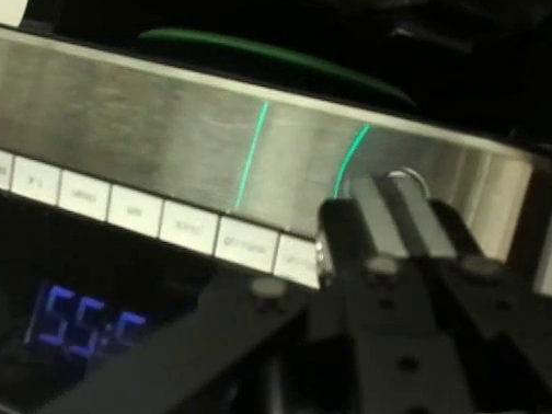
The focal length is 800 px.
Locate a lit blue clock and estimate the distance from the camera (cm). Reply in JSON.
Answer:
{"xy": [89, 322], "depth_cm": 21.7}

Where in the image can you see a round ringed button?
(407, 176)

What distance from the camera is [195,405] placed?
0.331ft

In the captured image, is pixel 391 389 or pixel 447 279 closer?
pixel 391 389

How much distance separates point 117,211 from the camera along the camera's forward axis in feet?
0.704

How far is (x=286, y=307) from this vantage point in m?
0.119

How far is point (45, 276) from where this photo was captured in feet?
0.724

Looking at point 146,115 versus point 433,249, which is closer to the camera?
point 433,249

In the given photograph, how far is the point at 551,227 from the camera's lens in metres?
0.196

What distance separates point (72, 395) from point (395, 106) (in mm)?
167

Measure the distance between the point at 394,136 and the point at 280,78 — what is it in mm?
55

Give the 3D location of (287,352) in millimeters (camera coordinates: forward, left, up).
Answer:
(120, -2, -21)

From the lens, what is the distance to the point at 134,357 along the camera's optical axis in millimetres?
107

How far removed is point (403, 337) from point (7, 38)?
6.71 inches

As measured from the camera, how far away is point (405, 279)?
129mm

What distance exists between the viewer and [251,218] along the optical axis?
0.673 ft

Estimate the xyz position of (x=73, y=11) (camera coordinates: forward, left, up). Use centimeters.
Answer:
(28.6, 7.4, 7.1)

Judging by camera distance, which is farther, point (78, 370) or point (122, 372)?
point (78, 370)
